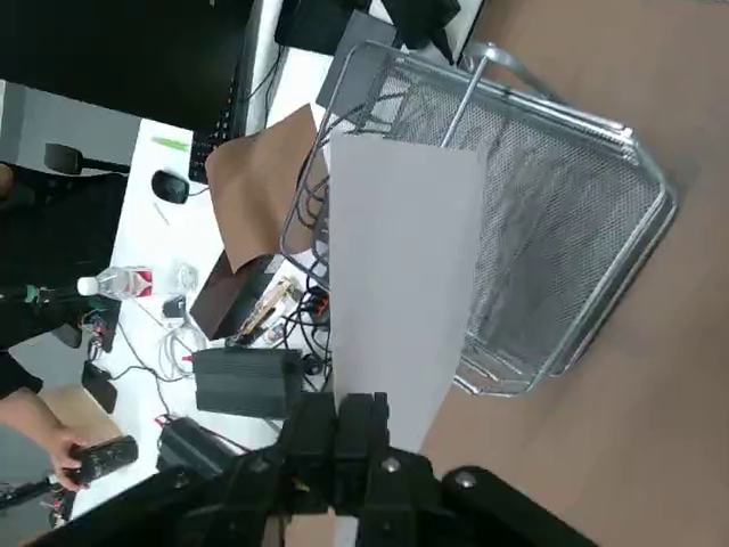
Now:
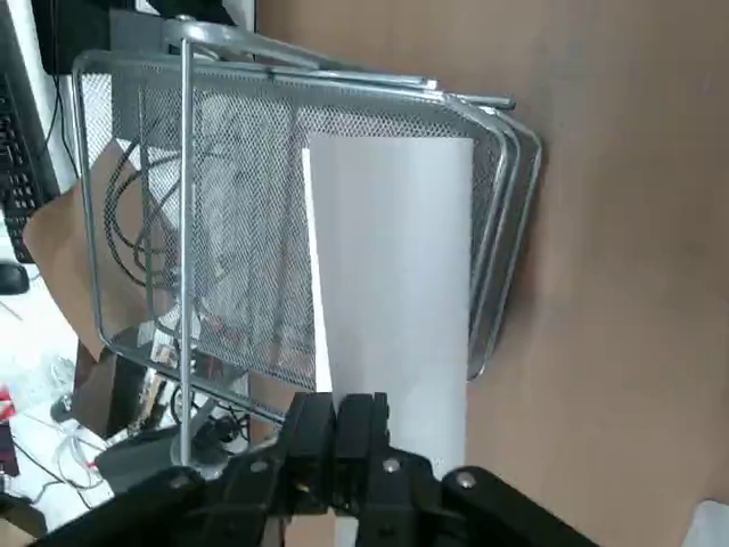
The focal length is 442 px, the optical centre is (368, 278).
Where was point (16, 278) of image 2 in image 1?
[180, 190]
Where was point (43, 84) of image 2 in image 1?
[268, 49]
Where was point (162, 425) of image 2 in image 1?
[255, 345]
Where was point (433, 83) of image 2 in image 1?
[629, 131]
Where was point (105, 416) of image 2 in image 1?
[218, 321]
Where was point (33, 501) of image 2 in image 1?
[113, 378]
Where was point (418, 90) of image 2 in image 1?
[616, 134]
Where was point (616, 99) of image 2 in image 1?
out of view
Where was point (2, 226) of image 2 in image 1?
[188, 146]
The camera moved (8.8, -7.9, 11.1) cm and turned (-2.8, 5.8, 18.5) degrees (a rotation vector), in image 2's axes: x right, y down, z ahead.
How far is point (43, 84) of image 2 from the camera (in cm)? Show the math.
Same point in image 1: (268, 49)
Lens distortion: small
Without the rotation = (268, 49) rotated by (2.8, -5.8, -18.5) degrees = (141, 66)
Disparity in x = 141 − 43 = 98 px
Pixels from centre = 141 − 368 = -227 px
Depth = (focal length × move right − pixels from centre × move ahead) / disparity = (442 × 8.8 − (-227) × 11.1) / 98 = (3889.6 − (-2519.7)) / 98 = 6409.3 / 98 = 65.4 cm
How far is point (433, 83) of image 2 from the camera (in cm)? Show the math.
Same point in image 1: (629, 131)
Lens distortion: small
Without the rotation = (629, 131) rotated by (2.8, -5.8, -18.5) degrees = (517, 48)
Disparity in x = 517 − 433 = 84 px
Pixels from centre = 517 − 368 = 149 px
Depth = (focal length × move right − pixels from centre × move ahead) / disparity = (442 × 8.8 − 149 × 11.1) / 84 = (3889.6 − 1653.9) / 84 = 2235.7 / 84 = 26.6 cm
